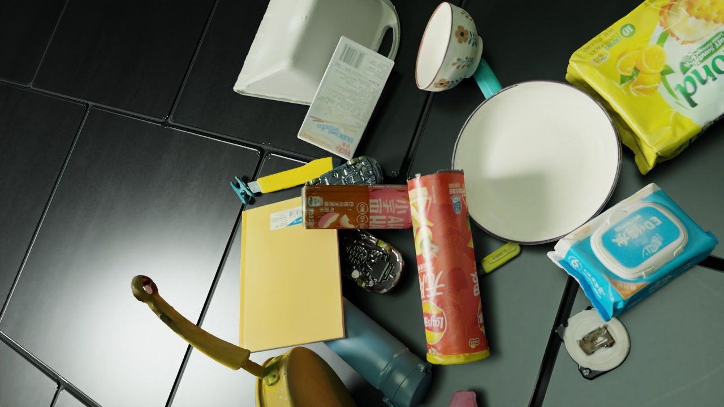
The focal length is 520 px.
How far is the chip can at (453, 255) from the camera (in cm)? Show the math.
Opposite edges: (437, 171), (459, 364)
Actual size parallel to the image plane ≈ 22.7 cm
Apparent size = √((459 - 437)² + (364 - 171)²) = 194 px
Depth = focal length · actual size / apparent size = 520 · 22.7 / 194 = 60.8 cm
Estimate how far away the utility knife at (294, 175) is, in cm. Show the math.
Opposite edges: (250, 189), (341, 159)
Actual size parallel to the image plane ≈ 14.7 cm
Apparent size = √((341 - 250)² + (189 - 159)²) = 96 px
Depth = focal length · actual size / apparent size = 520 · 14.7 / 96 = 79.6 cm
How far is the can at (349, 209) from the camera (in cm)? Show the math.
Opposite edges: (302, 206), (410, 206)
Actual size parallel to the image plane ≈ 13.9 cm
Apparent size = 410 - 302 = 108 px
Depth = focal length · actual size / apparent size = 520 · 13.9 / 108 = 66.9 cm
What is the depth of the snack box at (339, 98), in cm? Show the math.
Opposite edges: (369, 48), (324, 149)
Actual size parallel to the image plane ≈ 15.9 cm
Apparent size = √((369 - 324)² + (149 - 48)²) = 111 px
Depth = focal length · actual size / apparent size = 520 · 15.9 / 111 = 74.5 cm
